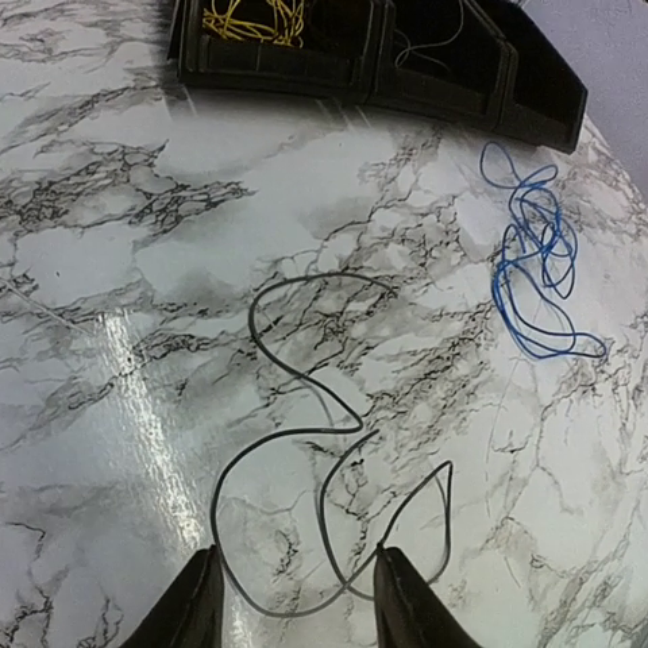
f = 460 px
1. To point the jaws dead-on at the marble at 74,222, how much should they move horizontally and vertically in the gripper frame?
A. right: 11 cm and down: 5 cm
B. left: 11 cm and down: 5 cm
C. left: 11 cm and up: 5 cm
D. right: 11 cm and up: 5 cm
C. left: 11 cm and up: 5 cm
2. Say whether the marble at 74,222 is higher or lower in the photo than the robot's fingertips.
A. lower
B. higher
B. higher
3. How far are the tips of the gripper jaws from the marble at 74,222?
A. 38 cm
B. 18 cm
B. 18 cm
